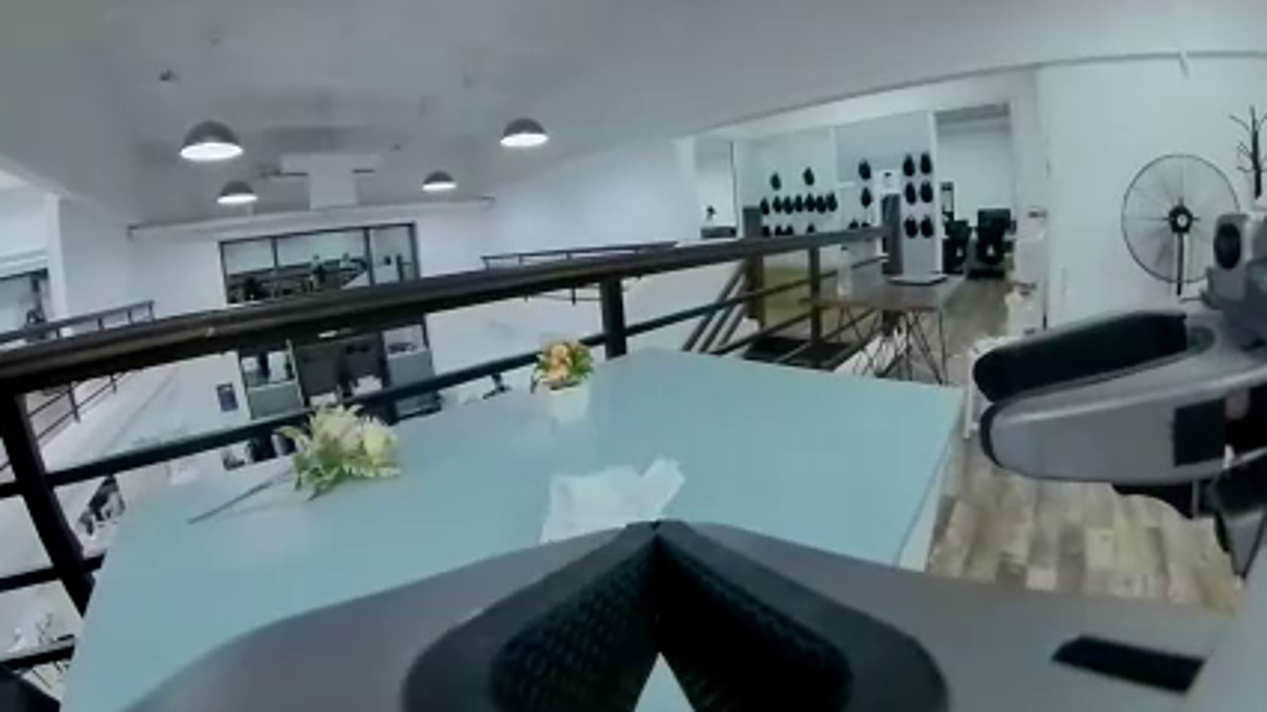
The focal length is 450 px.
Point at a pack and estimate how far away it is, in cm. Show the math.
Location: (609, 496)
Opposite edges: (548, 507), (684, 488)
Apparent size = √((684 − 548)² + (507 − 488)²) = 137 px
Real size ≈ 13.7 cm
Distance = focal length × real size / apparent size = 450 × 13.7 / 137 = 45.0 cm
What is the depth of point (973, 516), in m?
1.328
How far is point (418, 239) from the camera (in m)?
5.346
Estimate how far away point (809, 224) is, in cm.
531.8
